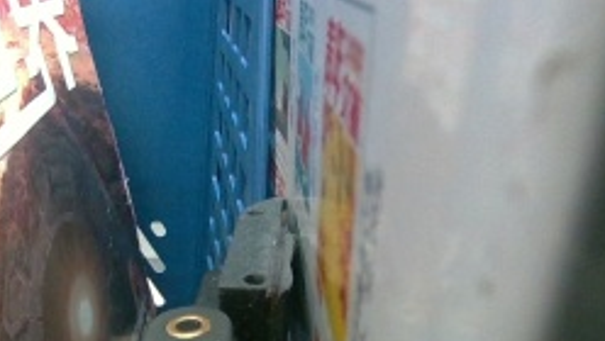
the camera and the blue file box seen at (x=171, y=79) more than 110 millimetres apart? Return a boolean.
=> true
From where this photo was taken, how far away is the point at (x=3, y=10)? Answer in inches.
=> 4.6 inches from the camera.
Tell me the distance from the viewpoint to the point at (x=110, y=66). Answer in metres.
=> Close to 0.196 metres.
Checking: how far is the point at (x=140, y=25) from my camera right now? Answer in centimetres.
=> 19.4 centimetres, roughly.
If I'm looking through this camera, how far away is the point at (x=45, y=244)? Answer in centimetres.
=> 11.7 centimetres from the camera.
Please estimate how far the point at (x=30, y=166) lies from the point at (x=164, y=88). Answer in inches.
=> approx 3.7 inches
